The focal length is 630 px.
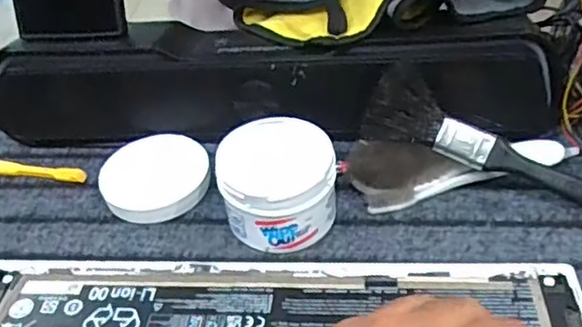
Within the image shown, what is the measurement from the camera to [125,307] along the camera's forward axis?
0.361 m

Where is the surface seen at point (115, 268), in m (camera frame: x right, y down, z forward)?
(-0.111, 0.066, 0.401)

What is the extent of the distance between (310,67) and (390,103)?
0.064 metres

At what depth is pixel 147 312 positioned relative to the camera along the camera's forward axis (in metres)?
0.358

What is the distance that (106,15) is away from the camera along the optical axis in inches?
18.12

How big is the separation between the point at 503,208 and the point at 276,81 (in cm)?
18.0

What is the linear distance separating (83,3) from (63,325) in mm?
236

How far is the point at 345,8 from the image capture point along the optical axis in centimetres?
46.2

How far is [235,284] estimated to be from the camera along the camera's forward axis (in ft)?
1.218

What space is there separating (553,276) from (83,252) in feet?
0.979

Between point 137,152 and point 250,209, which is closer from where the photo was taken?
point 250,209

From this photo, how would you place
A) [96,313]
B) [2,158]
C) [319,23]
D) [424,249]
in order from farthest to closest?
[2,158] > [319,23] > [424,249] > [96,313]

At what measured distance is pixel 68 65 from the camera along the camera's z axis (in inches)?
19.06

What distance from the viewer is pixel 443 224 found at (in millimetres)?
416

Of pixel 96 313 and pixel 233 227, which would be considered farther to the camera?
pixel 233 227

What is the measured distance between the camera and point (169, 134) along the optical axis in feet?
1.585

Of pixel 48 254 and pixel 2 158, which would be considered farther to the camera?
pixel 2 158

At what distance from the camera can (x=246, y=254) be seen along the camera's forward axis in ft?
1.364

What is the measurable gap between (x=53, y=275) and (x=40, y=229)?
0.222 ft

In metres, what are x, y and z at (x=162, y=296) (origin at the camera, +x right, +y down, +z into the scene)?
(-0.075, 0.077, 0.367)

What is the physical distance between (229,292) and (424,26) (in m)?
0.225

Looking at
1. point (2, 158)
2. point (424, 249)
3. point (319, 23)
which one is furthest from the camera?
point (2, 158)

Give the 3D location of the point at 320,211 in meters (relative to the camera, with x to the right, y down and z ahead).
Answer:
(0.019, 0.031, 0.400)
